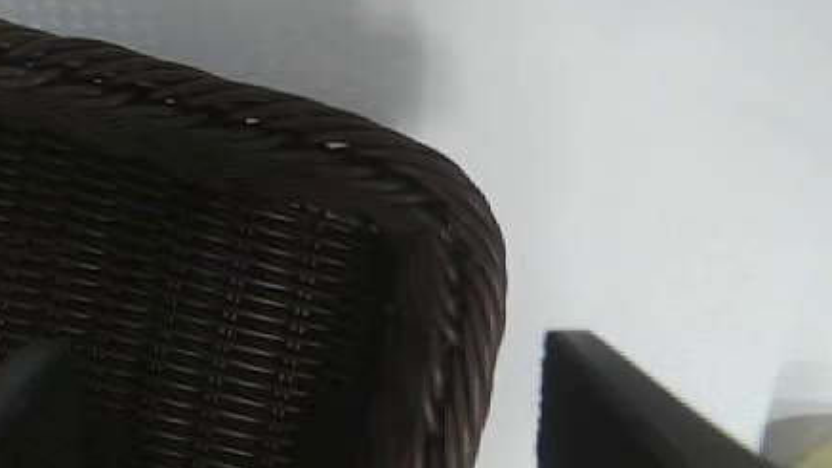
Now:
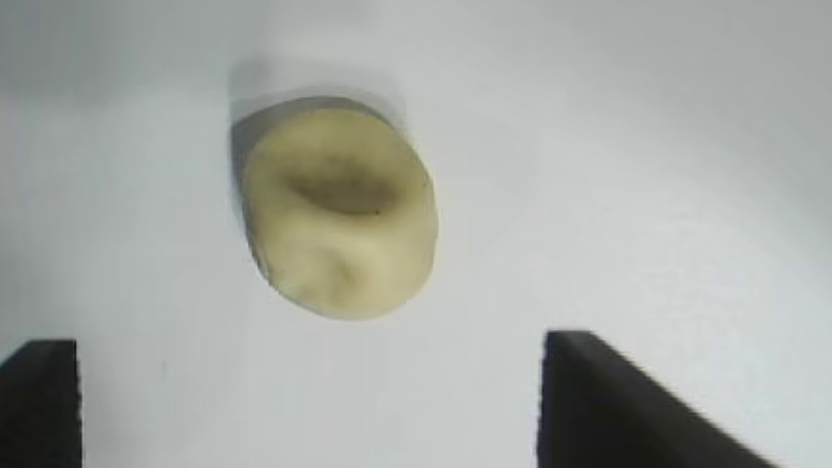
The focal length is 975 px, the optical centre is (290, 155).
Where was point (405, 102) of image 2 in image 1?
out of view
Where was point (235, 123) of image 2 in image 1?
[780, 423]
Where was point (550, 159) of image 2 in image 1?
out of view
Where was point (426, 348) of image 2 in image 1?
out of view
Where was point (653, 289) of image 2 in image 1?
out of view
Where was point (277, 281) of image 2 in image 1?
out of view
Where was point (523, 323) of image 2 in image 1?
out of view
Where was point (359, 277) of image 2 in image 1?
out of view
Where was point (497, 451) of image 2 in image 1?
out of view
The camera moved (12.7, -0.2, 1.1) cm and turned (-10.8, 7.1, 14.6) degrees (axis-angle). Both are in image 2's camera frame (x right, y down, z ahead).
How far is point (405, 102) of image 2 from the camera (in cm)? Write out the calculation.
In image 1: out of view, so can't triangulate
Depth ≈ 28.4 cm
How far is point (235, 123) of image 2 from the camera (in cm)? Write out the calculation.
In image 1: (780, 423)
Lens distortion: small
Without the rotation = (780, 423) rotated by (10.8, -7.1, -14.6) degrees = (654, 119)
Parallax in x = 654 − 235 = 419 px
Pixels from centre = 654 − 290 = 364 px
Depth = (focal length × move right − pixels from centre × move ahead) / parallax = (975 × 12.7 − 364 × 1.1) / 419 = (12382.5 − 400.4) / 419 = 11982.1 / 419 = 28.6 cm
